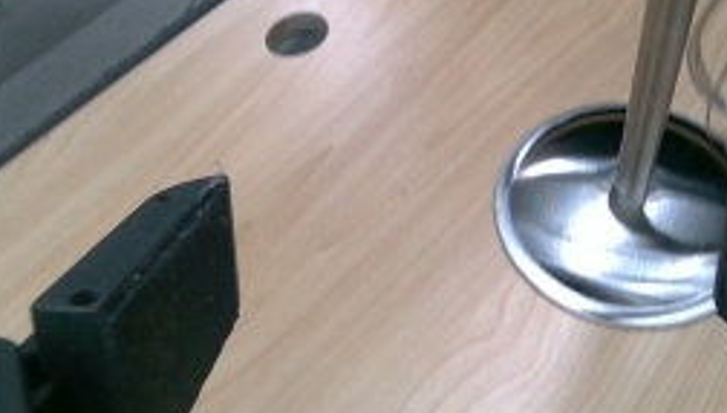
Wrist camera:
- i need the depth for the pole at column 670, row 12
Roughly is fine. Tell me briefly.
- Close to 22 cm.
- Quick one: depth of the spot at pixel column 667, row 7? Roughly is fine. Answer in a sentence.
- It's about 22 cm away.
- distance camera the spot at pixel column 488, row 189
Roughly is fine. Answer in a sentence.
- That's 37 cm.
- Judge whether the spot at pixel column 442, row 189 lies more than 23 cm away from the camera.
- yes
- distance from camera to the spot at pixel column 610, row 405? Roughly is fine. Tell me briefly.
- Maybe 29 cm.
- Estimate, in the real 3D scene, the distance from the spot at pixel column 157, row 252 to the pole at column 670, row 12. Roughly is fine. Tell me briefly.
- roughly 21 cm
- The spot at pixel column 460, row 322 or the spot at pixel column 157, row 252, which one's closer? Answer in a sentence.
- The spot at pixel column 157, row 252 is in front.
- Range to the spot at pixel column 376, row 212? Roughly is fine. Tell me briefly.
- Maybe 37 cm.
